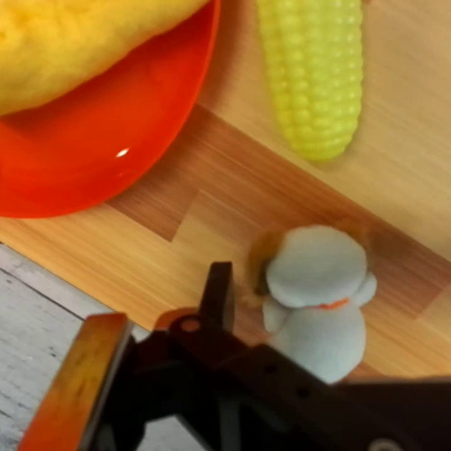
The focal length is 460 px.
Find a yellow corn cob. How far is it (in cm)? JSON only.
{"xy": [308, 27], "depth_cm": 14.7}
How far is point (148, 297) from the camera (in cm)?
22.1
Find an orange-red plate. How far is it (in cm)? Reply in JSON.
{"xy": [74, 148], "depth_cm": 19.4}
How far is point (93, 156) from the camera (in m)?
0.194
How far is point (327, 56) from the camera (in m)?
0.149
